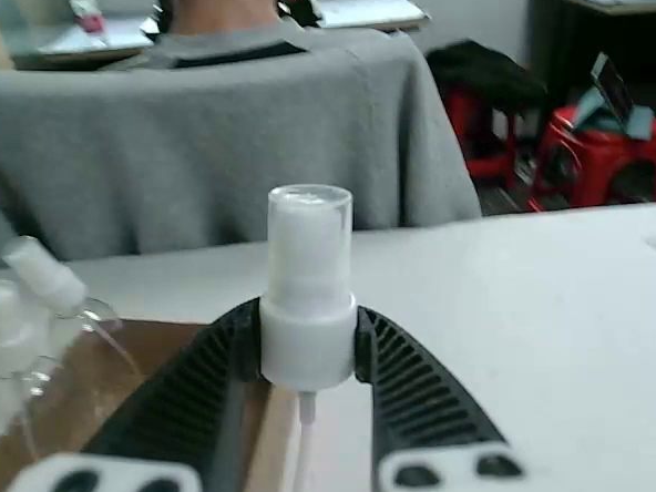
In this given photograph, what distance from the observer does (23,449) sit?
0.283 metres

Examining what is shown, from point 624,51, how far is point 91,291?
1983 millimetres

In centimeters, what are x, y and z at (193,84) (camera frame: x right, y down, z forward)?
(-12.0, -14.4, 44.8)

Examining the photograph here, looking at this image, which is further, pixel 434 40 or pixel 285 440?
pixel 434 40

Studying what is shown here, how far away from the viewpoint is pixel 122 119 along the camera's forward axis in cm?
44.6

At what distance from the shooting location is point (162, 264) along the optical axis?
0.542 metres

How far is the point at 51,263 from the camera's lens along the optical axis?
0.276 metres

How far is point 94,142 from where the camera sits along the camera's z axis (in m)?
0.454

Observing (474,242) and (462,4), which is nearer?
(474,242)

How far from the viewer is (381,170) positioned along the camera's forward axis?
533mm

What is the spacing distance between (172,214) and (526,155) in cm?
178.5

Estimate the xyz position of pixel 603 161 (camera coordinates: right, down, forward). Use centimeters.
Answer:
(79.8, -24.6, 144.5)

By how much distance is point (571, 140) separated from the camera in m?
1.504

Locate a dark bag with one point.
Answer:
[483,70]

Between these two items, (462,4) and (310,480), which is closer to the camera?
(310,480)

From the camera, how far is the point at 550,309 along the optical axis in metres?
0.448

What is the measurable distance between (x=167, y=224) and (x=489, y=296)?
325 mm

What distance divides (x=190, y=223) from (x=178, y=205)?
2.4 cm
